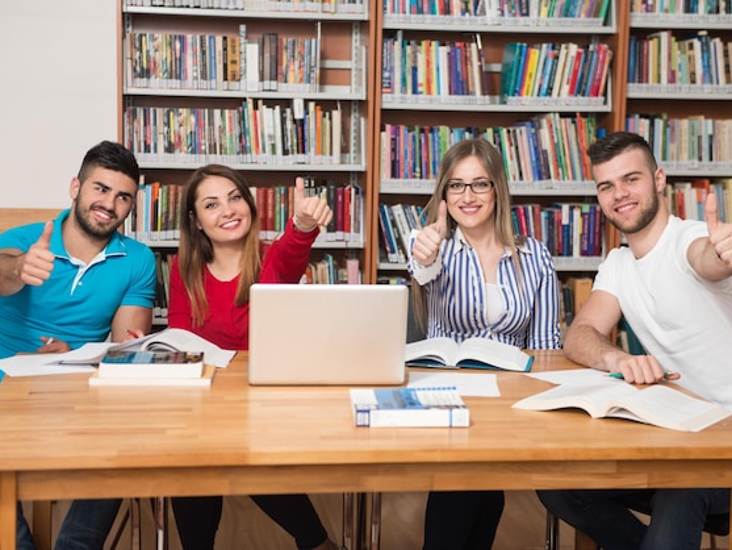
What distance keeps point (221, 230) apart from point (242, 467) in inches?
48.6

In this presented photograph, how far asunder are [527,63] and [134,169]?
6.44 ft

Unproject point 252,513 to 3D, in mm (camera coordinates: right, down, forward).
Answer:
(-391, 824, 3136)

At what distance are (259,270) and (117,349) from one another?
66 centimetres

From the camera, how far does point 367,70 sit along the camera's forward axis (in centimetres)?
385

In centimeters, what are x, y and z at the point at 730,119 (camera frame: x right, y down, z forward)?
(171, -73, 426)

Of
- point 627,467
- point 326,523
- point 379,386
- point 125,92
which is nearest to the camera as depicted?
point 627,467

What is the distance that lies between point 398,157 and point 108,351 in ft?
7.08

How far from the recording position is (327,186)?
3914mm

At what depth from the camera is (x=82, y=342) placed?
2.51 metres

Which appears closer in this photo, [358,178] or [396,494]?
[396,494]

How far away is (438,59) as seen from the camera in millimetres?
3855

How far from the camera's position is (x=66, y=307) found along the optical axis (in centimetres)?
249

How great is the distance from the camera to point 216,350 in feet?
7.07

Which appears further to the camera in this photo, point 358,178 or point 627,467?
point 358,178

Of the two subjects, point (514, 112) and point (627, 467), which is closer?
point (627, 467)

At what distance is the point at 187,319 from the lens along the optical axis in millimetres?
2559

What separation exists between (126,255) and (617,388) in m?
1.43

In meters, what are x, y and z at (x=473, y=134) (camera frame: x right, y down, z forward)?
(0.47, -0.61, 3.94)

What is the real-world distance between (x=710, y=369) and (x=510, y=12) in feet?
7.35

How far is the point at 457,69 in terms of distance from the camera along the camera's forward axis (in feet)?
12.7

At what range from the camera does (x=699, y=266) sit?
6.85 feet

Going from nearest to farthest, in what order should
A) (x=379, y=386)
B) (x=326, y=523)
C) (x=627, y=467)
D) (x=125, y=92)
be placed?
(x=627, y=467) → (x=379, y=386) → (x=326, y=523) → (x=125, y=92)
